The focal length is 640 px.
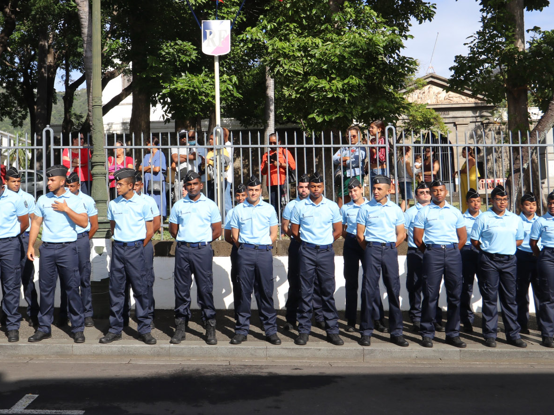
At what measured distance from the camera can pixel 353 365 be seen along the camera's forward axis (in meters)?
6.93

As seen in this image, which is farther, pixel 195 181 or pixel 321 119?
pixel 321 119

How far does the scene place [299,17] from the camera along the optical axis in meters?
15.9

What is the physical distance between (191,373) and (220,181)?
360 centimetres

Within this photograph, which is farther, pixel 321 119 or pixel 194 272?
pixel 321 119

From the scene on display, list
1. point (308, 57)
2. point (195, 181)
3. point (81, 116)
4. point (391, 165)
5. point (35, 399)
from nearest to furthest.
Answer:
point (35, 399) < point (195, 181) < point (391, 165) < point (308, 57) < point (81, 116)

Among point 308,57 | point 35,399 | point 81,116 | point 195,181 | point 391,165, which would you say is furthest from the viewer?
point 81,116

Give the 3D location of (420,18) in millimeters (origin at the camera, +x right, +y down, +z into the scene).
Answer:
(3997, -5302, 18374)

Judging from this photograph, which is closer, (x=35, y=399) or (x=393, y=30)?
(x=35, y=399)

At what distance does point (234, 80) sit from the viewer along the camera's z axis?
625 inches

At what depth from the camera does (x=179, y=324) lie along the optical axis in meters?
7.42

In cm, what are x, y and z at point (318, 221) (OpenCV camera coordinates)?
(49, 17, 768)

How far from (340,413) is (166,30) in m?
13.8

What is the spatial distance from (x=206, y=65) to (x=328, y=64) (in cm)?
356

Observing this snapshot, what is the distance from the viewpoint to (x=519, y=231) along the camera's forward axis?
26.7 feet

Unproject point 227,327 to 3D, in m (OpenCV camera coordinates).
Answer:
(-0.64, 1.55, 8.25)

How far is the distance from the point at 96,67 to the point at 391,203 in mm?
4072

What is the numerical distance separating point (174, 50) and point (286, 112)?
3759mm

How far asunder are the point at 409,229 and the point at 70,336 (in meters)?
4.36

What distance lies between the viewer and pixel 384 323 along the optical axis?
870cm

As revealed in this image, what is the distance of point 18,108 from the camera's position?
31352mm

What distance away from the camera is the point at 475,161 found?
977 cm

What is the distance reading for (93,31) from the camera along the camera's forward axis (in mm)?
7692
